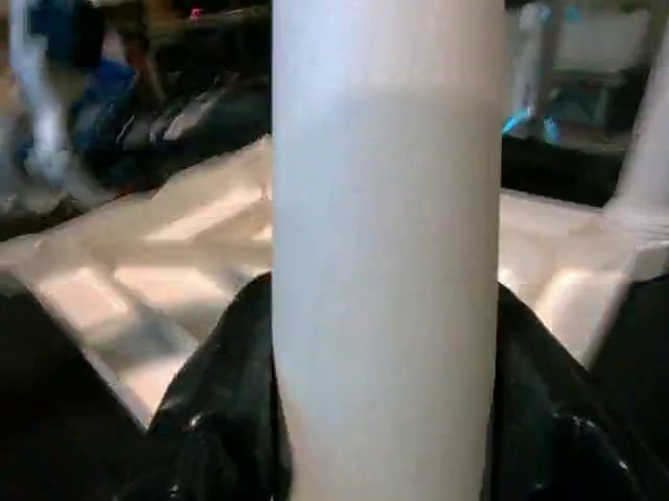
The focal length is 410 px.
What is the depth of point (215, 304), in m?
0.358
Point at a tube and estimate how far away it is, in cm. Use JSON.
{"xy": [389, 99], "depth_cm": 6.3}
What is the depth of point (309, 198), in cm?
6.9
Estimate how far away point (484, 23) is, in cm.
6.5
